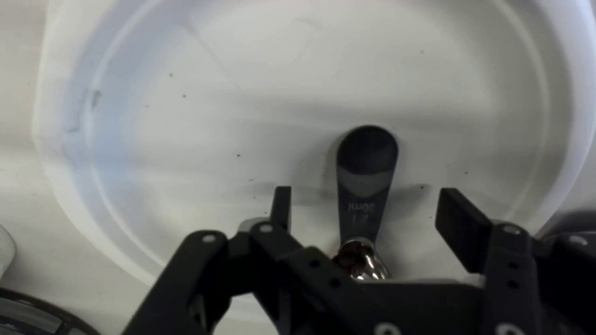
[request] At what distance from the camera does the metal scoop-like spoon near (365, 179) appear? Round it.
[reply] Around 16 cm.
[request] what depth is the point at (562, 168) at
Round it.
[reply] Around 15 cm.
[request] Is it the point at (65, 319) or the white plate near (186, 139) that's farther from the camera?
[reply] The point at (65, 319).
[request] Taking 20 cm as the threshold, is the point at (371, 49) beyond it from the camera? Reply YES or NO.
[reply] NO.
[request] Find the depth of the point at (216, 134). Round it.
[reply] Around 15 cm.
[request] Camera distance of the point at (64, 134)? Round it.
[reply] Around 14 cm.
